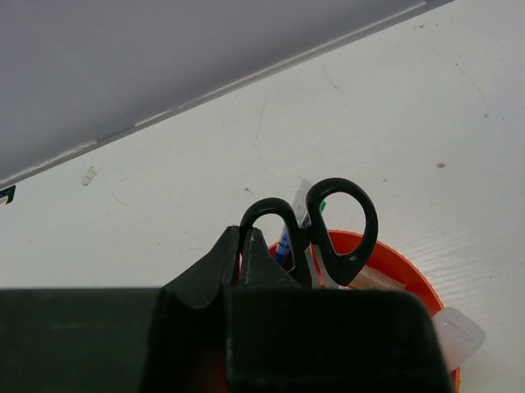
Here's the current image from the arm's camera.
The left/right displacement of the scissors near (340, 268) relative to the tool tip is 4.7 cm to the right.
